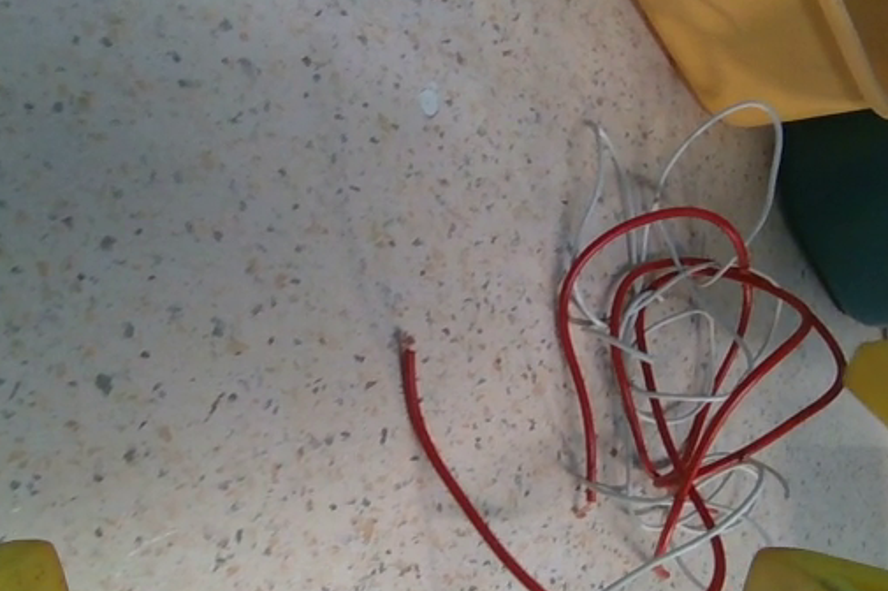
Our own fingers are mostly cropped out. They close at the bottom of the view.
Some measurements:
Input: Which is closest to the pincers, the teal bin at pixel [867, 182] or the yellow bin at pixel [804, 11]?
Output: yellow bin
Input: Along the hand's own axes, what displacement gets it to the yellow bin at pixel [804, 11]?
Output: 12.8 cm to the right, then 6.6 cm up, then 17.5 cm forward
